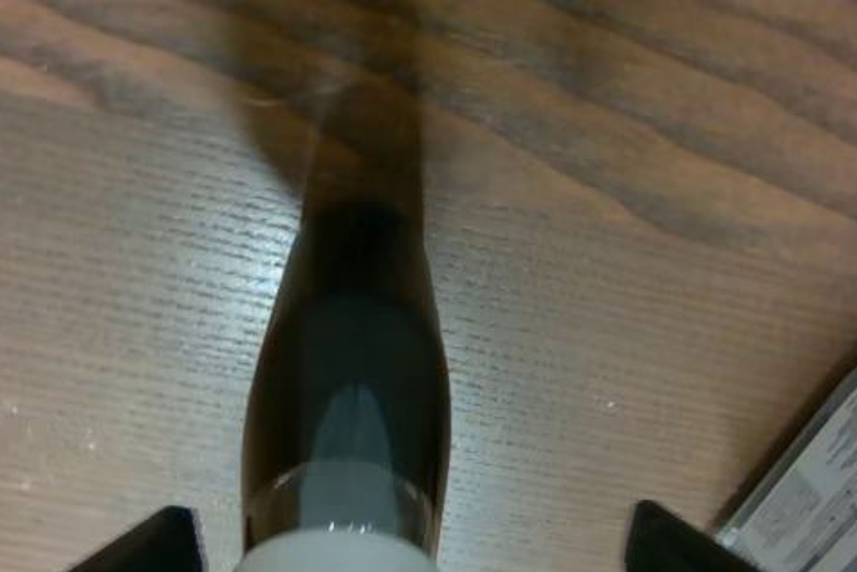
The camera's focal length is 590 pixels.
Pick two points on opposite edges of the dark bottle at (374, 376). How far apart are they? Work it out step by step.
Physical size ≈ 3.1 cm
Opposite edges: (256, 373), (445, 379)
Size in pixels = sqrt((445 - 256)^2 + (379 - 373)^2) = 189 px
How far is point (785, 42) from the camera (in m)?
0.13
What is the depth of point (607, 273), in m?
0.16
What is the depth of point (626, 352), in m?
0.17
